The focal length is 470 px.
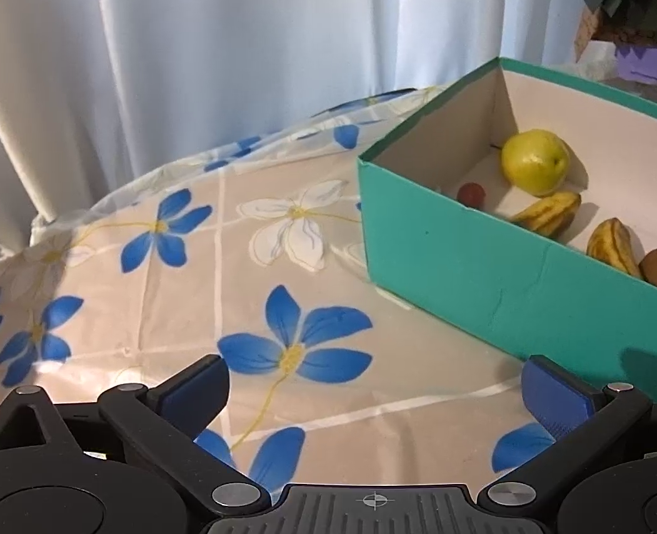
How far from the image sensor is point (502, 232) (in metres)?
0.23

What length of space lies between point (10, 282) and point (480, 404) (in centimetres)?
46.8

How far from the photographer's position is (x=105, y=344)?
352mm

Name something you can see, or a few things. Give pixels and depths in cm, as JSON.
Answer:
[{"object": "yellow-green apple", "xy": [535, 154], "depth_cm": 36.1}, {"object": "teal box", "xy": [472, 264], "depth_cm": 26.5}, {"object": "flowered cloth", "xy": [154, 283], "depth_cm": 39.0}]

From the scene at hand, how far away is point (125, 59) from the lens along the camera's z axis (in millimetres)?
425

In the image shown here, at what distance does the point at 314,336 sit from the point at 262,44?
13.81 inches

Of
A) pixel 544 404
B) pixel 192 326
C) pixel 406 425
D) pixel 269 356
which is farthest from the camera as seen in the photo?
pixel 192 326

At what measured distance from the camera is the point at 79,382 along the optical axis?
1.078 feet

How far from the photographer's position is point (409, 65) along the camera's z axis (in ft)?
1.88

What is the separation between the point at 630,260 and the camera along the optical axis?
27.6 cm

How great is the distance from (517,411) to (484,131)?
26.9 cm

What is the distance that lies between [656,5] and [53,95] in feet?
2.09

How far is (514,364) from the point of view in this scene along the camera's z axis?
0.29 m

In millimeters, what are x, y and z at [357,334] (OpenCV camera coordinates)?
(20, 48, 328)

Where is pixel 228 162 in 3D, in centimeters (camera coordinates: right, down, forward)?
(-11.2, -11.4, 50.3)

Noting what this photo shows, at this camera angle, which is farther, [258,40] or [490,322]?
[258,40]

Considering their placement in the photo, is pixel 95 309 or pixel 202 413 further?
pixel 95 309

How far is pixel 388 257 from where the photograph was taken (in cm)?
32.0
